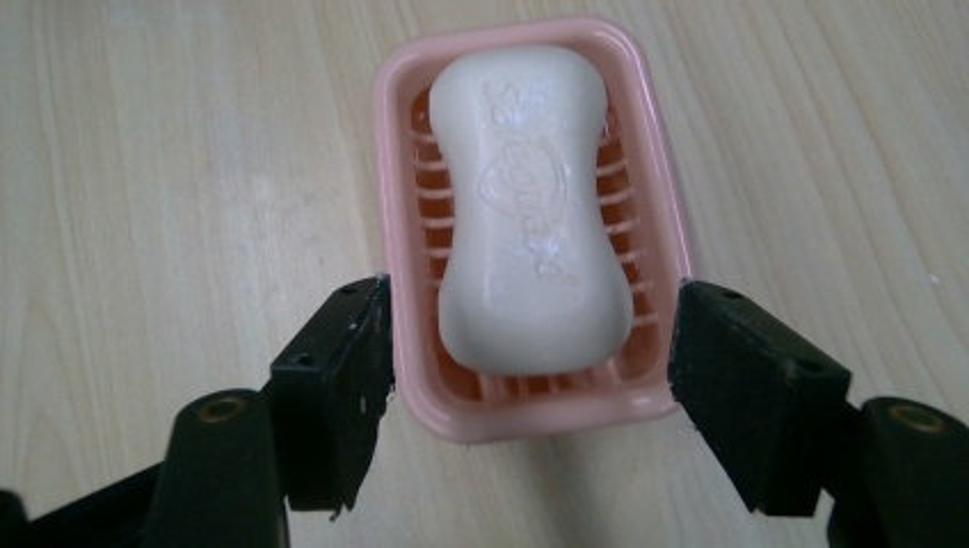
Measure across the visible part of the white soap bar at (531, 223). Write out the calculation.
Real size: about 8.8 cm
Opposite edges: (524, 46), (538, 374)
Apparent size = sqrt((538 - 524)^2 + (374 - 46)^2) = 328 px
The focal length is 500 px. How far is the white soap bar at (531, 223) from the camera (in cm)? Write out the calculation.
Distance = focal length * real size / apparent size = 500 * 8.8 / 328 = 13.4 cm
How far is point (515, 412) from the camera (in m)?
0.129
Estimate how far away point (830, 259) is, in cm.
16.9
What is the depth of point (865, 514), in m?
0.056
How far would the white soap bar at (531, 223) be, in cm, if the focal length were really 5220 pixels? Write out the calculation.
Distance = focal length * real size / apparent size = 5220 * 8.8 / 328 = 140.0 cm
